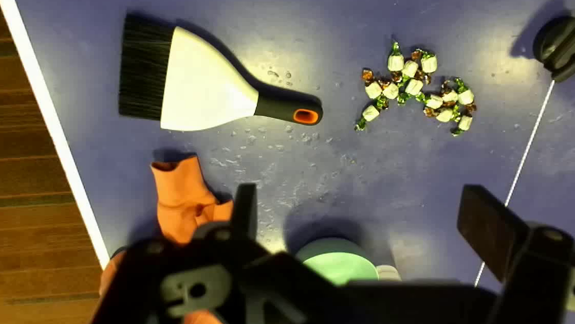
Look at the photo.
**Question:** Where along the depth axis is the surface at (523, 36), counting from the camera?
**Answer:** approximately 52.8 centimetres

**Question:** Point to any wrapped candies, then give the depth in centimetres. Write N/A for anything that's not in the picture.
**Answer:** (413, 87), 54.8 centimetres

**Question:** Where in the image can you see the brush? Write N/A for anything that's not in the picture.
**Answer:** (206, 84)

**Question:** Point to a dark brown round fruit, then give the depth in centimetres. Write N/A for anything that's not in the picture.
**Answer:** N/A

